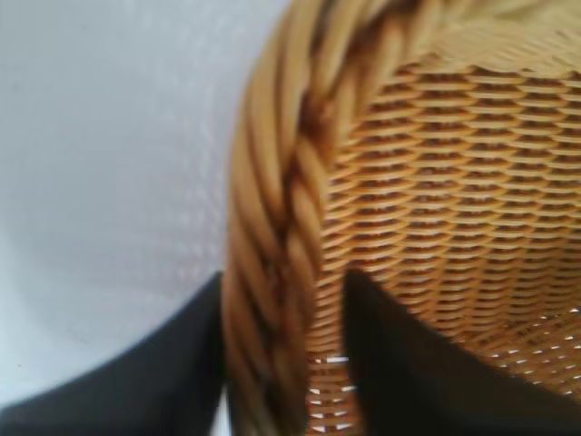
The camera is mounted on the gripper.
Q: 1.7 in — is the spot at column 218, row 289 closer than that to the camera? True or false?
A: false
Q: Compare the spot at column 488, row 266 with the spot at column 249, row 20: which one is closer to the camera?
A: The spot at column 249, row 20, it seems.
Q: The spot at column 21, row 376 is it farther from camera than the spot at column 365, row 401? True or false?
A: true
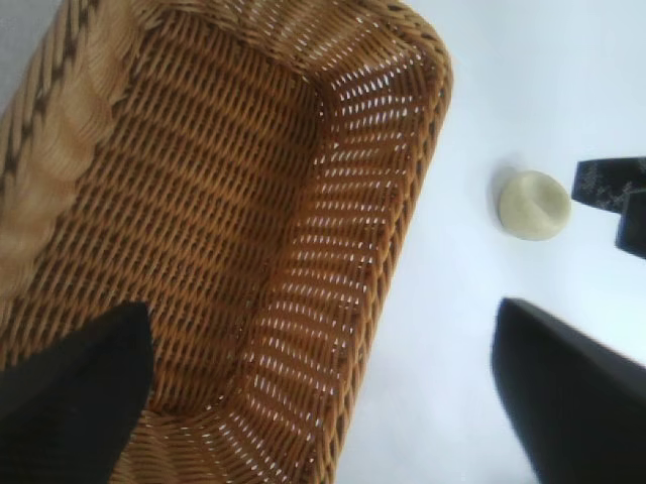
Q: 20 in — is the spot at column 50, row 277 closer than that to the camera? True or false?
A: true
Q: Compare the spot at column 544, row 124 with the spot at column 148, row 289: which one is closer to the camera?
A: The spot at column 148, row 289, it seems.
Q: The spot at column 191, row 268 is it farther from camera than the spot at column 373, row 457? True or false?
A: false
